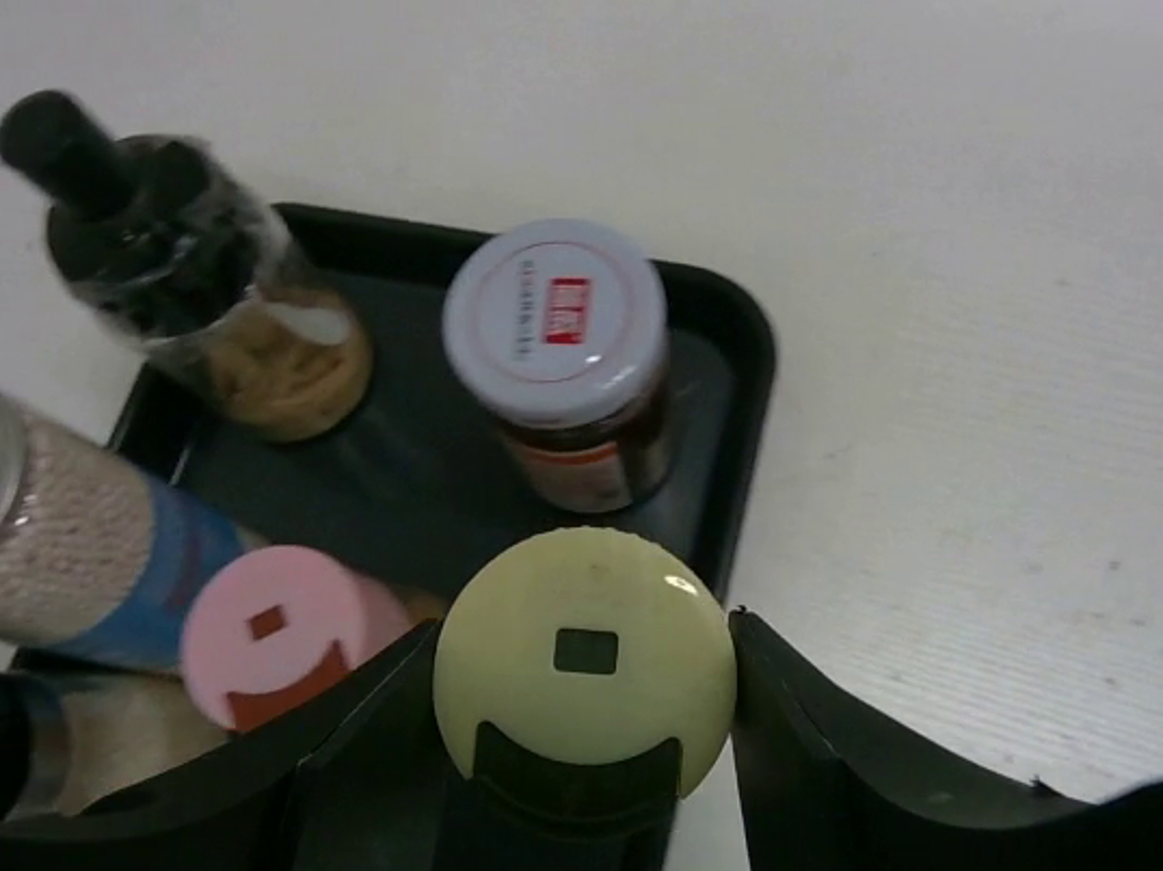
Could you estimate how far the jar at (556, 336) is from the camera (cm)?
23.2
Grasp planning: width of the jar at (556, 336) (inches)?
2.3
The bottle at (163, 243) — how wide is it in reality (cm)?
5.7
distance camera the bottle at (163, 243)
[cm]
23.7
